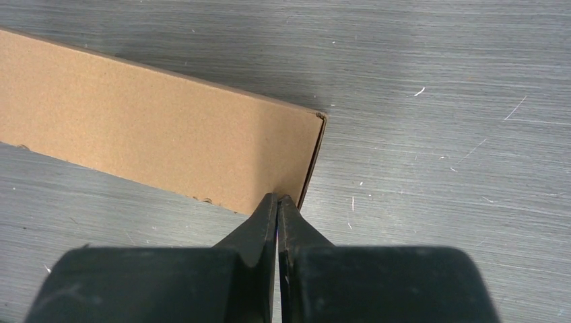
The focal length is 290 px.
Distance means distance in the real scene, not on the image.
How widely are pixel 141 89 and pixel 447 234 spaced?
32.6 centimetres

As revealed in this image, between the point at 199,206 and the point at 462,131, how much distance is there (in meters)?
0.306

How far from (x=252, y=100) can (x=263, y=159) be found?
0.097 ft

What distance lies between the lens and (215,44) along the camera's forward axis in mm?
320

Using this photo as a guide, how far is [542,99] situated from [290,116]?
0.288 metres

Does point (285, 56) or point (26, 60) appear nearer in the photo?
point (26, 60)

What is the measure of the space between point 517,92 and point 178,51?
35.7 cm

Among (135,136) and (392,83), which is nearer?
(135,136)

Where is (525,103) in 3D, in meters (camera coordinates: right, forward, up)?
(0.240, 0.283, 0.061)

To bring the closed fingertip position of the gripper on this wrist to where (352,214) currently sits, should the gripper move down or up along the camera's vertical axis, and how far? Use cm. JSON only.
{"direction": "down", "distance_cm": 3.8}

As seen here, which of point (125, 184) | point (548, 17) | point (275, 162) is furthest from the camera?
point (125, 184)

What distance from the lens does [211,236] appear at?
0.362 metres

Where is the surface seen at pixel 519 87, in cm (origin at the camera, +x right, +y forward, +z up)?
(23.2, 28.1, 7.6)

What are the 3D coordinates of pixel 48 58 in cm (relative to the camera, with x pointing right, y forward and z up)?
(-12.6, 15.5, 5.7)

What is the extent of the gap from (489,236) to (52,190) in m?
0.540

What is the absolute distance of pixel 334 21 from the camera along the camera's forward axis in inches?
11.70

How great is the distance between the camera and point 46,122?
0.526 ft

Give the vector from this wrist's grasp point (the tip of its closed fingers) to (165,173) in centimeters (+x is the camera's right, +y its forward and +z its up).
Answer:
(-6.0, 0.7, 1.3)

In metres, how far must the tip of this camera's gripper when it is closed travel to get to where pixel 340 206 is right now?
0.196

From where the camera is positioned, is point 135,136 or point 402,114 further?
point 402,114

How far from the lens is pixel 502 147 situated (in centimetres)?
29.3

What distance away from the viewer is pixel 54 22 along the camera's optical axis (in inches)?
13.56

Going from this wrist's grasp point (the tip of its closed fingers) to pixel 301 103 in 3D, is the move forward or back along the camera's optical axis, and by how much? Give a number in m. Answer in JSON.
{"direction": "forward", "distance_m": 0.168}

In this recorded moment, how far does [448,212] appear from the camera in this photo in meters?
0.313

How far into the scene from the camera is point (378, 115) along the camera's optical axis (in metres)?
0.307

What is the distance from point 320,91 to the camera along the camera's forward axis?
31.1cm

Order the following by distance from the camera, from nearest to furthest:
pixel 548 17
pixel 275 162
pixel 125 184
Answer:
pixel 275 162, pixel 548 17, pixel 125 184
